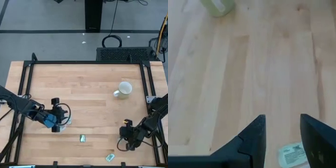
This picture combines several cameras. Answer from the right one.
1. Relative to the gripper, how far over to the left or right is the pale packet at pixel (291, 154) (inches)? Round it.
1in right
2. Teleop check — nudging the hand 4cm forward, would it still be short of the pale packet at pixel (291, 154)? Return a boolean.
true
